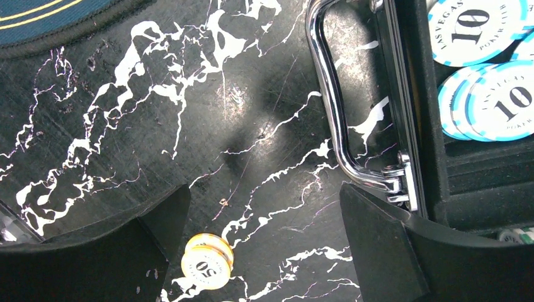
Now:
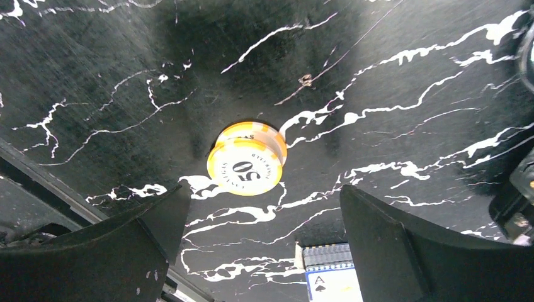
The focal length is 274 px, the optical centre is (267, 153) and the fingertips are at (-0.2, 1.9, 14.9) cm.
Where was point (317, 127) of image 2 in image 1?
[245, 230]
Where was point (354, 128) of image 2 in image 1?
[269, 227]
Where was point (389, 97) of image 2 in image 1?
[280, 202]
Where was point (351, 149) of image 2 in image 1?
[276, 243]
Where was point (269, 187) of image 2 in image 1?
[225, 280]
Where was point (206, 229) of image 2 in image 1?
out of view
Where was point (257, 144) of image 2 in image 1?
[206, 248]
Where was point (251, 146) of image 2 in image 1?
[202, 250]
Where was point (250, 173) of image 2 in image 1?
[209, 270]
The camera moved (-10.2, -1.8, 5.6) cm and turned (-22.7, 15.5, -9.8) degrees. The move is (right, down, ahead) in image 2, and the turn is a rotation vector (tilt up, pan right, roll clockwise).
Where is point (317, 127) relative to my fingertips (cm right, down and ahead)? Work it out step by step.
Same point in image 1: (245, 230)
Lens distortion: small
Without the rotation = (245, 230) rotated by (22.7, -15.5, 9.8) degrees = (164, 109)
Parallax in x = 164 - 317 = -153 px
Pixels from centre = 164 - 267 = -103 px
Depth = (focal length * move right - pixels from centre * move ahead) / parallax = (274 * (-10.2) - (-103) * 5.6) / (-153) = (-2794.8 - (-576.8)) / (-153) = -2218 / (-153) = 14.5 cm
Right of the camera = (x - centre x) * depth / focal length = (317 - 267) * 14.5 / 274 = 2.6 cm
Down from the camera = (y - centre y) * depth / focal length = (127 - 153) * 14.5 / 274 = -1.4 cm
Offset = (right, down, depth) - fingertips = (2.6, -1.4, 14.5) - (-0.2, 1.9, 14.9) = (2.8, -3.3, -0.4) cm
Between the fingers? no
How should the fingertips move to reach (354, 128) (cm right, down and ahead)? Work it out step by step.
Same point in image 1: (269, 227)
Lens distortion: small
Without the rotation = (269, 227) rotated by (22.7, -15.5, 9.8) degrees = (190, 110)
Parallax in x = 190 - 354 = -164 px
Pixels from centre = 190 - 267 = -77 px
Depth = (focal length * move right - pixels from centre * move ahead) / parallax = (274 * (-10.2) - (-77) * 5.6) / (-164) = (-2794.8 - (-431.2)) / (-164) = -2363.6 / (-164) = 14.4 cm
Right of the camera = (x - centre x) * depth / focal length = (354 - 267) * 14.4 / 274 = 4.6 cm
Down from the camera = (y - centre y) * depth / focal length = (128 - 153) * 14.4 / 274 = -1.3 cm
Offset = (right, down, depth) - fingertips = (4.6, -1.3, 14.4) - (-0.2, 1.9, 14.9) = (4.8, -3.2, -0.5) cm
Between the fingers? no
